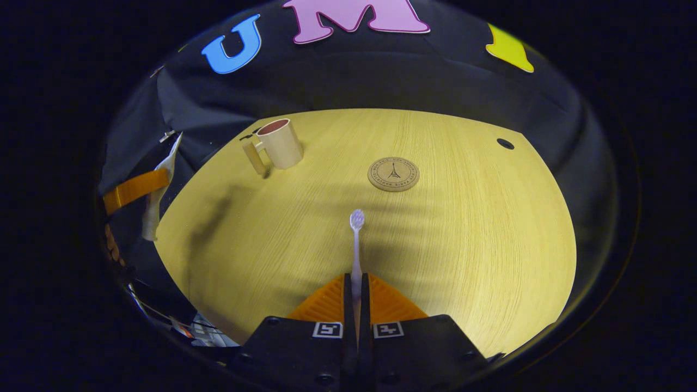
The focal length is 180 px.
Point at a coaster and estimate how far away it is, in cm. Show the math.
Pixel: (393, 172)
Opposite edges: (368, 174), (419, 174)
Span in pixels = 419 − 368 = 51 px
True span ≈ 8.9 cm
Depth = focal length × true span / span in pixels = 180 × 8.9 / 51 = 31.4 cm
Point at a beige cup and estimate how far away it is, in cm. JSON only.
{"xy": [279, 142], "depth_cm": 30.2}
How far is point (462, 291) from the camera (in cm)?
15.5
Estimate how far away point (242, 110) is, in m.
0.591
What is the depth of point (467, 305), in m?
0.141
